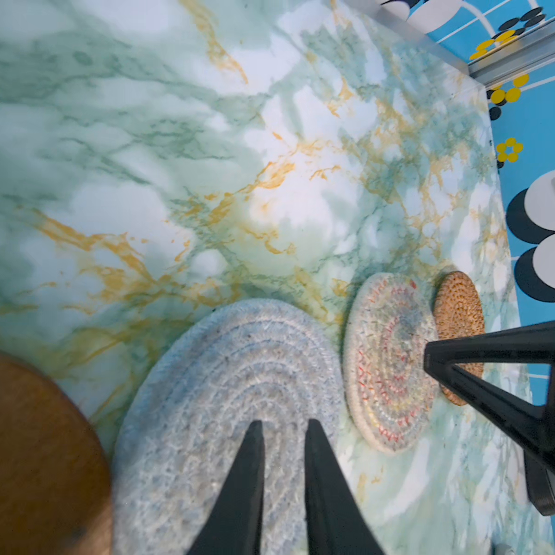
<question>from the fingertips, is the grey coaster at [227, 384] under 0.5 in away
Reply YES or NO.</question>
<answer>NO.</answer>
